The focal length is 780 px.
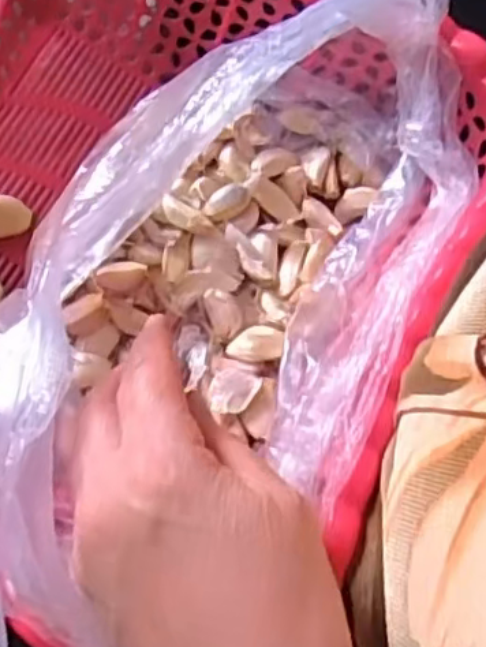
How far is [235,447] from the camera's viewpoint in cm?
27.4

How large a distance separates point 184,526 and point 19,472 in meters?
0.063

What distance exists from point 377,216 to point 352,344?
0.070 m

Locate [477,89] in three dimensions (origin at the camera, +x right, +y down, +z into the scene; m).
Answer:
(0.107, -0.108, 0.359)

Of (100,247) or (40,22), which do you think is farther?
(40,22)

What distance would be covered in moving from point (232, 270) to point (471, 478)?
18.5cm

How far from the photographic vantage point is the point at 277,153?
0.411 metres

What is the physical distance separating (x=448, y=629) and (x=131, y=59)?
32.5 centimetres

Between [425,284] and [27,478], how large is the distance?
0.582 feet

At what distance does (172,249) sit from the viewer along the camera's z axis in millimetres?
394

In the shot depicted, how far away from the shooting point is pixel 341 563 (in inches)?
12.76

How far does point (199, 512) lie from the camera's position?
0.768 ft

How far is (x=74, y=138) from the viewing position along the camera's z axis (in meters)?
0.414

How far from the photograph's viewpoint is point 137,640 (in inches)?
9.34

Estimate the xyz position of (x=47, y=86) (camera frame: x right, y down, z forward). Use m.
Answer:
(-0.110, -0.132, 0.417)

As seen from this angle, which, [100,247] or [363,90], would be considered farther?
[363,90]

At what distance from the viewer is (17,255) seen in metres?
0.401

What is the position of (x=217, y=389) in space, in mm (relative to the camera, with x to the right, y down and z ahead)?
(-13, 29, 382)

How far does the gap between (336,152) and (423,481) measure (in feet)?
0.677

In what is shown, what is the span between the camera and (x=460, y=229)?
345 millimetres
